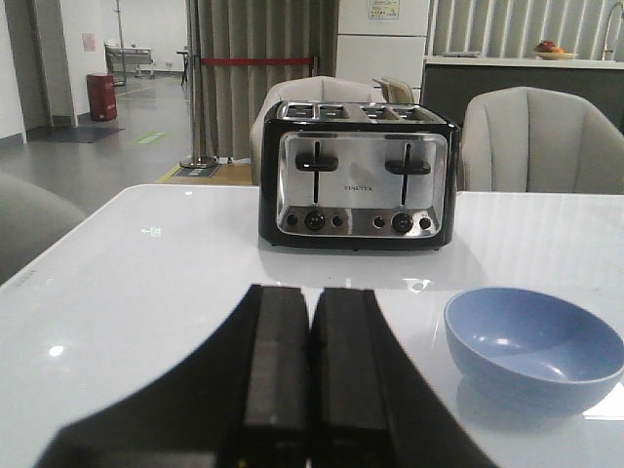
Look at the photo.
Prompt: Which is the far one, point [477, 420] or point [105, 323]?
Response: point [105, 323]

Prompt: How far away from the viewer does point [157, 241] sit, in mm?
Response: 675

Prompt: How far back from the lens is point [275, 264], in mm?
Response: 613

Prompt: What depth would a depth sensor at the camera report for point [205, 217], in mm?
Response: 770

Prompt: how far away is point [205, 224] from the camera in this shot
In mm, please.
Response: 742

